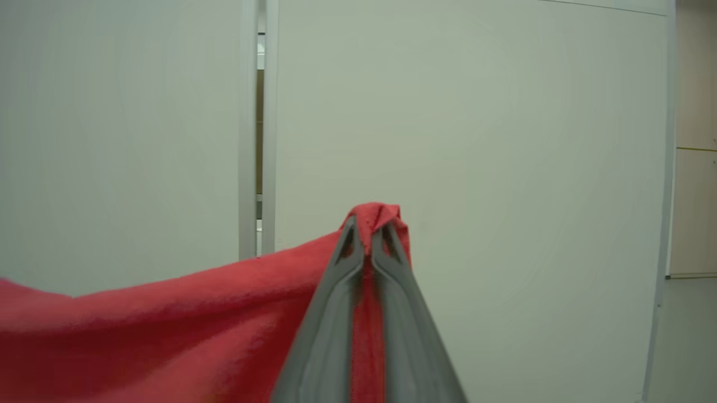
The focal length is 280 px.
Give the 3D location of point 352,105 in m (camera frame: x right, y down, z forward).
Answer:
(-0.012, -0.217, 0.632)

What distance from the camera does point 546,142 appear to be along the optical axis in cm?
63.8

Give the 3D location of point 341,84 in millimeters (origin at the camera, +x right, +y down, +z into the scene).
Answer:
(-37, -265, 629)

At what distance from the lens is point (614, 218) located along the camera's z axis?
25.52 inches

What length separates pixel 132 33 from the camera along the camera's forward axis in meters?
0.62

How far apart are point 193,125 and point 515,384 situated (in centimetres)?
99.3

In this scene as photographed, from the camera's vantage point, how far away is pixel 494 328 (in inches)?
26.02

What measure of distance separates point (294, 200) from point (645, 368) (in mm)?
993

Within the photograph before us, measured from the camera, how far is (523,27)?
24.54 inches

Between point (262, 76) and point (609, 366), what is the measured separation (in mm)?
1110

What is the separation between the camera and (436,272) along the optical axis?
655mm

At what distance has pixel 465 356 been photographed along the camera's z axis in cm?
66.3

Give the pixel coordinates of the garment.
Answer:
(167, 319)

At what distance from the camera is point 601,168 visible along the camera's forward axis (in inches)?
25.25

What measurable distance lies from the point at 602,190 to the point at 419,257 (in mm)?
467
